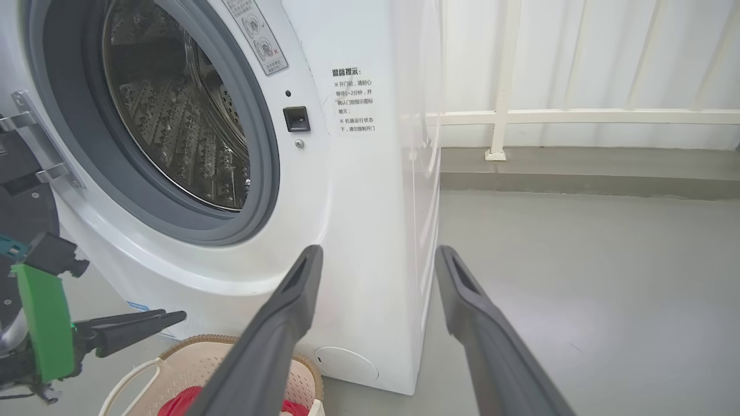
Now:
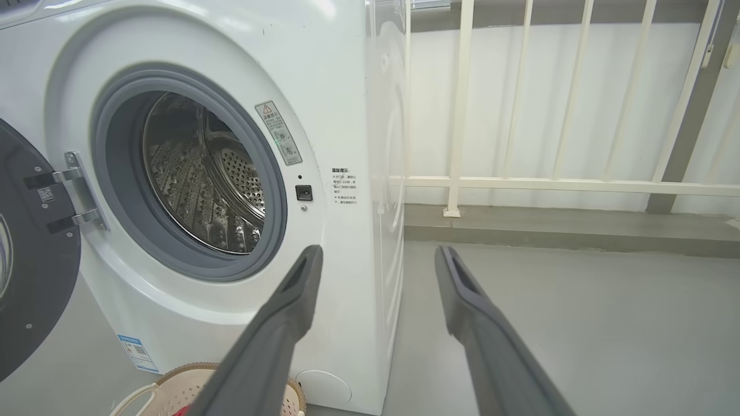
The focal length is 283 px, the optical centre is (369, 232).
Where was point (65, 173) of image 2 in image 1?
[14, 119]
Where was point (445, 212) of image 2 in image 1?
[488, 156]
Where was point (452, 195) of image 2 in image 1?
[498, 134]
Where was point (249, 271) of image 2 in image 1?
[246, 232]
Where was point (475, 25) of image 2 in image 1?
out of view
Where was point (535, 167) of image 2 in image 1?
[604, 95]
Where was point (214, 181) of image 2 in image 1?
[215, 126]
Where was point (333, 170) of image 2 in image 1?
[334, 72]
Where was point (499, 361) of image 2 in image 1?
on the gripper
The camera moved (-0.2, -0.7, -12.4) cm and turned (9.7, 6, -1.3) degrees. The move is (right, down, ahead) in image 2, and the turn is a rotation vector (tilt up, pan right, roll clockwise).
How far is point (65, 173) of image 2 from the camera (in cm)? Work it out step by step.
Match in image 1: (14, 119)
Lens distortion: too large to triangulate
Depth ≈ 43.3 cm
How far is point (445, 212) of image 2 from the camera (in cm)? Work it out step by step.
Match in image 1: (488, 156)
Lens distortion: small
Without the rotation = (488, 156) rotated by (-9.7, -6, 1.3) degrees = (453, 210)
Disparity in x = 453 − 445 = 8 px, too small to triangulate
Depth ≈ 130.0 cm
